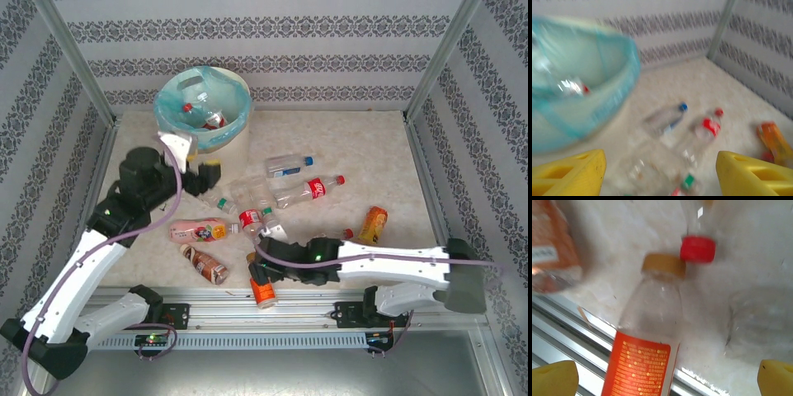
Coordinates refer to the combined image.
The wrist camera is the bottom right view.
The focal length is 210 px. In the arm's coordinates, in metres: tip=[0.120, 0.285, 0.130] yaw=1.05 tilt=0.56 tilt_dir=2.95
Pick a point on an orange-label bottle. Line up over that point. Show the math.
Orange-label bottle: at (641, 374)
Spot straight below the gripper: (689, 336)
Gap right in the picture ~ -0.031 m
Gap up in the picture ~ -0.022 m
Picture right, in the arm's axes = (cos(yaw), sin(yaw)) = (cos(1.05), sin(1.05)) = (0.498, 0.867)
Picture up, in the arm's axes = (-sin(yaw), cos(yaw)) = (-0.867, 0.498)
Move = gap right * picture right + gap up * picture up = -0.031 * (0.498, 0.867) + (-0.022) * (-0.867, 0.498) = (0.004, -0.038) m
Target = tip + move = (0.120, 0.285) + (0.004, -0.038) = (0.124, 0.247) m
Length of the move = sqrt(0.004**2 + (-0.038)**2) = 0.038 m
Lined up before the move (within 0.02 m)? 0.038 >= 0.02, so no
